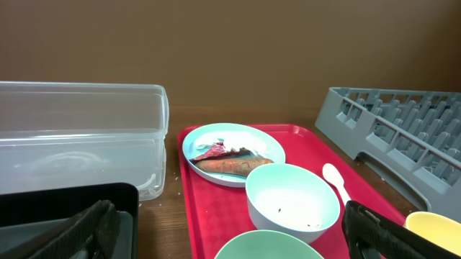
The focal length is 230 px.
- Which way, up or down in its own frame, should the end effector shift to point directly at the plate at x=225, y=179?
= down
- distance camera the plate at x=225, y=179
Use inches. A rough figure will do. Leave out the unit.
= 15
